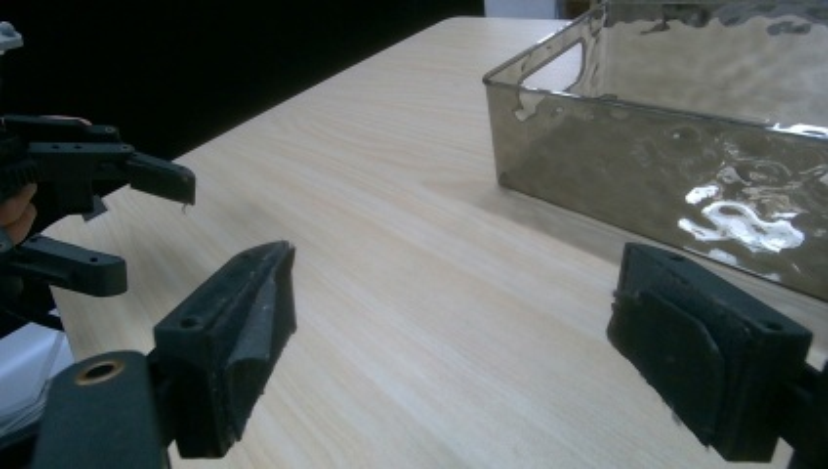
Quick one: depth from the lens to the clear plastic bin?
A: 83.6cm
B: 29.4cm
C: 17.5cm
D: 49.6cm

C

